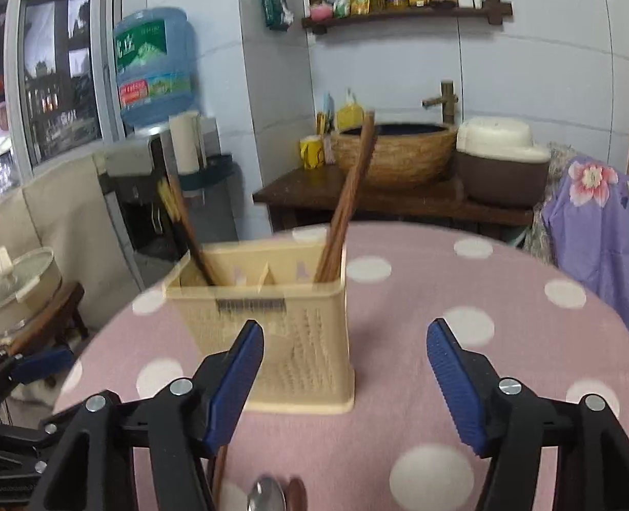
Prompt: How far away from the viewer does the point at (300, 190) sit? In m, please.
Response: Around 0.905 metres.

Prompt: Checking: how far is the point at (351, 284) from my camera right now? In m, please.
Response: It's 0.469 metres away.

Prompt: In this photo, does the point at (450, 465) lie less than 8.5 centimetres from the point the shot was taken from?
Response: No.

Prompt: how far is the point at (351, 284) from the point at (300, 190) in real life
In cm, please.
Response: My estimate is 50.2 centimetres.

